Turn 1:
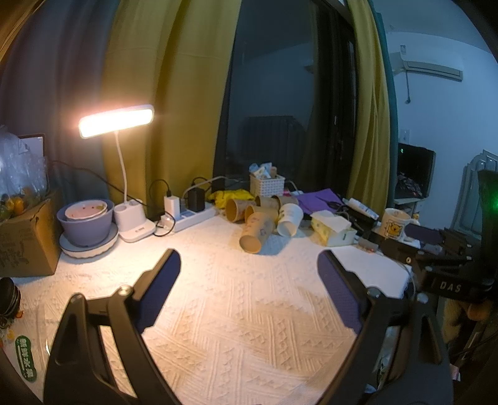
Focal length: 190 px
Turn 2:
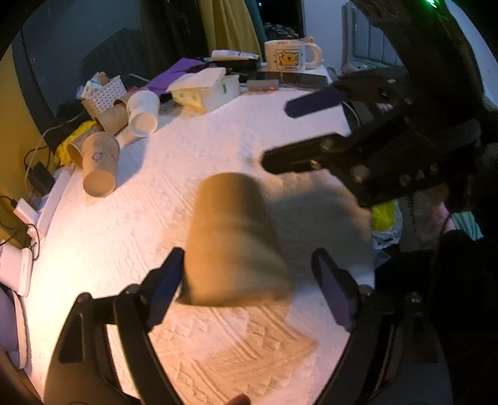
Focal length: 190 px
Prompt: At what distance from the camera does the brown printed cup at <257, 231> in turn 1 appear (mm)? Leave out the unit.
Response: 414

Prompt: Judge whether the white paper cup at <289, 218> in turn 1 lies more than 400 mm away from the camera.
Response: yes

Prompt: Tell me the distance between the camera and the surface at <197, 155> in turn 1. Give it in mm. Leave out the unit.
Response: 549

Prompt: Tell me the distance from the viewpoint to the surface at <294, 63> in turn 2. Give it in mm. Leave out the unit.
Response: 337

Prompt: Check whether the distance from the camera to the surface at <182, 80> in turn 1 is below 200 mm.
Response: no

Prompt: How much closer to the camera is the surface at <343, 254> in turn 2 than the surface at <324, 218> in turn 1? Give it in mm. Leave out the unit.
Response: 337

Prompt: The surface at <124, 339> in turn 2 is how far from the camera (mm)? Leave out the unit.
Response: 42

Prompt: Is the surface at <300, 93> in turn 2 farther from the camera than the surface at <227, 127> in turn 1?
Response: no

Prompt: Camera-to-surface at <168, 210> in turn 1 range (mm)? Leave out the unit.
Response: 498

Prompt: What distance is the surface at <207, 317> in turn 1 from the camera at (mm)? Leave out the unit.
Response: 246

